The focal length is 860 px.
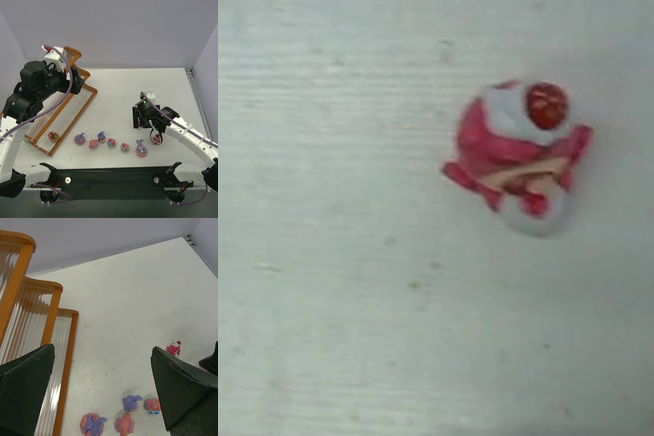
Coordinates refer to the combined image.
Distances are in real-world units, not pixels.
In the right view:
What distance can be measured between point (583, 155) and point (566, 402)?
8.8 centimetres

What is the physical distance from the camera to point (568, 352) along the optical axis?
301 mm

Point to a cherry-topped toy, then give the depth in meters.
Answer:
(522,150), 0.246 meters

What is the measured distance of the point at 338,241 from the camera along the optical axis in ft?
1.007

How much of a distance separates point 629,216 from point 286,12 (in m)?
0.138

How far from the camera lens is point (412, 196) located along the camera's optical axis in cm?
30.5

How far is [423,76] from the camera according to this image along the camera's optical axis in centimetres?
30.4

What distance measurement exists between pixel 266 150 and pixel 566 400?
13.8cm

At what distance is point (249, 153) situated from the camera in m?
0.309

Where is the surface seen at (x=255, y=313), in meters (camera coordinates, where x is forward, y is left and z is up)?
(0.310, 0.064, -0.035)

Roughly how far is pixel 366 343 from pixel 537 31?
0.125 metres

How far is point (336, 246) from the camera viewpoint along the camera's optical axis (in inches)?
12.09

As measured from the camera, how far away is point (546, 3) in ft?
0.986

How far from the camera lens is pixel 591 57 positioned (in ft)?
0.983

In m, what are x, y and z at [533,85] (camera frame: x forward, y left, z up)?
(0.243, -0.028, 0.037)
